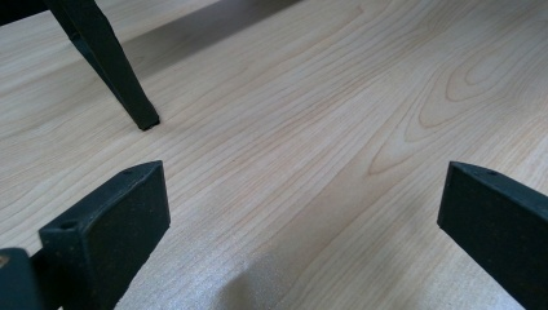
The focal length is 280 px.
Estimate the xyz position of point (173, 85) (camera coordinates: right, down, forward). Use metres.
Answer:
(-0.051, -0.035, 0.142)

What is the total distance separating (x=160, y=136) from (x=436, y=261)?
10.7 cm

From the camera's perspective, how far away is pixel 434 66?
0.418ft

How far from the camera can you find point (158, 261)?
0.271 feet

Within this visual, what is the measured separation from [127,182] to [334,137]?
0.075m

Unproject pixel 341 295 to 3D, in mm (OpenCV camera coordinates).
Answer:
(17, 35, 71)

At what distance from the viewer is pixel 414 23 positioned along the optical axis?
15.4cm

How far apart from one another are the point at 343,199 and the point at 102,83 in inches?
5.53

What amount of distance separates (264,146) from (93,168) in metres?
0.068

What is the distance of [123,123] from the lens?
4.97 inches

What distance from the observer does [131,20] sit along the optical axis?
0.678 ft

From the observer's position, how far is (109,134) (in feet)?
0.401

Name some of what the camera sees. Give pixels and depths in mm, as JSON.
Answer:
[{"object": "black shelf leg", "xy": [110, 63], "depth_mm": 98}]

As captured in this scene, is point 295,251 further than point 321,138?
No

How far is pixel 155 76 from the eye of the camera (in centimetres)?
15.0

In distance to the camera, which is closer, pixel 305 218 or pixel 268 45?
pixel 305 218

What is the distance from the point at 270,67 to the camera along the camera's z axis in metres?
0.143
